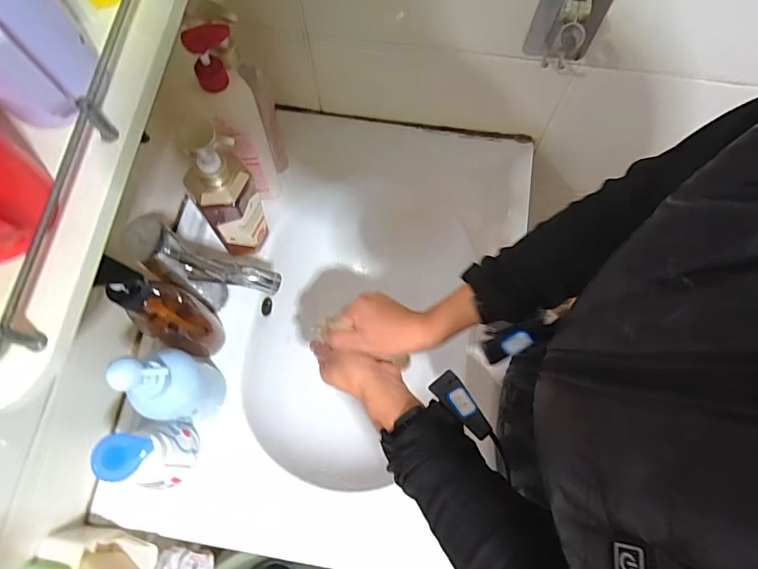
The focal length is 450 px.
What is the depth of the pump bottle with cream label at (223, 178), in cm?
54.0
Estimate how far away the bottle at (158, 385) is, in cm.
49.6
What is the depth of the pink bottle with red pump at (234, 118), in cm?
54.6
